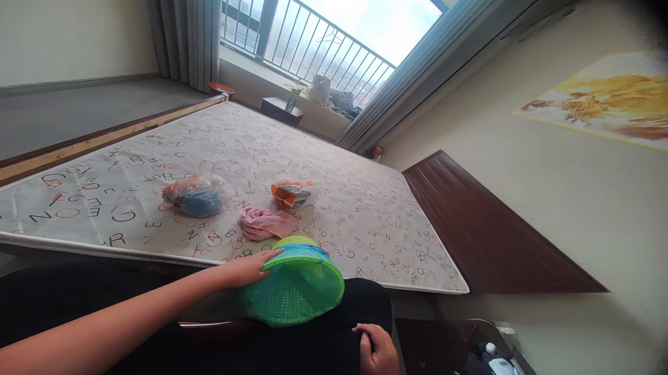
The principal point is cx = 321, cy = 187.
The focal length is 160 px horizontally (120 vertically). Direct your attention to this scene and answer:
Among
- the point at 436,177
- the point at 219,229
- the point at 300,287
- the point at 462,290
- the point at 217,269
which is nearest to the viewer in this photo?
the point at 217,269

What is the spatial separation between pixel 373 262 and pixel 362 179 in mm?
866

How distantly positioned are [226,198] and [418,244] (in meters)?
1.247

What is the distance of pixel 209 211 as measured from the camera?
594mm

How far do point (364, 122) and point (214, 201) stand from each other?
2198mm

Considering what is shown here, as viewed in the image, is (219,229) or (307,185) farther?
(307,185)

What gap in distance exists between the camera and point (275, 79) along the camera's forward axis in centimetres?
202.1

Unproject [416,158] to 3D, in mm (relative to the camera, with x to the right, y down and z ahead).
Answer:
(1245, -509, 2113)

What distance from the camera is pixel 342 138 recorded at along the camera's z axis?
230.1 centimetres

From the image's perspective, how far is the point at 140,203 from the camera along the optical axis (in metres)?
0.580

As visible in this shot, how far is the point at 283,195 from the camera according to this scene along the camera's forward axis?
29.46 inches

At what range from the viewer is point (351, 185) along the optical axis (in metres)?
1.278

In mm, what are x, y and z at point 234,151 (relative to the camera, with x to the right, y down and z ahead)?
(-508, -289, 958)

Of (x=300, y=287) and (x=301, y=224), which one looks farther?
(x=301, y=224)

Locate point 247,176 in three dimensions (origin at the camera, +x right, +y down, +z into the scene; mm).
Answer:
(-395, -81, 873)

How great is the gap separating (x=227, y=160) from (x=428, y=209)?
1.684 meters

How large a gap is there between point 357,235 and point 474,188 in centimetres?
111.2

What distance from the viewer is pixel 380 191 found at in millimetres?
1424

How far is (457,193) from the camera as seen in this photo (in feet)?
4.417

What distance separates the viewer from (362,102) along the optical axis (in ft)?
7.918

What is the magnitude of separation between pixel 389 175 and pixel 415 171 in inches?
13.75

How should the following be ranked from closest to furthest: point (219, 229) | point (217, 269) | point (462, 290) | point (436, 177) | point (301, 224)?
point (217, 269)
point (219, 229)
point (301, 224)
point (462, 290)
point (436, 177)

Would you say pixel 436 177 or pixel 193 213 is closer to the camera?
pixel 193 213
